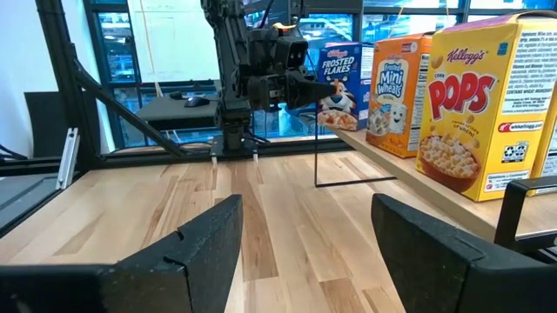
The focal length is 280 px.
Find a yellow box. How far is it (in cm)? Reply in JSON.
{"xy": [544, 169], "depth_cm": 18.9}
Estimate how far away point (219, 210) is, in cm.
8.9
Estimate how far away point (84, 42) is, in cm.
322.6
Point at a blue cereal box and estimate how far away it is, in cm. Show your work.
Location: (345, 68)
Endpoints: (339, 128), (346, 42)
Apparent size = √((346 - 339)² + (128 - 42)²) = 86 px
Real size ≈ 12.7 cm
Distance from the camera = focal length × real size / apparent size = 280 × 12.7 / 86 = 41.3 cm
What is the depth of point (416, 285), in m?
0.08
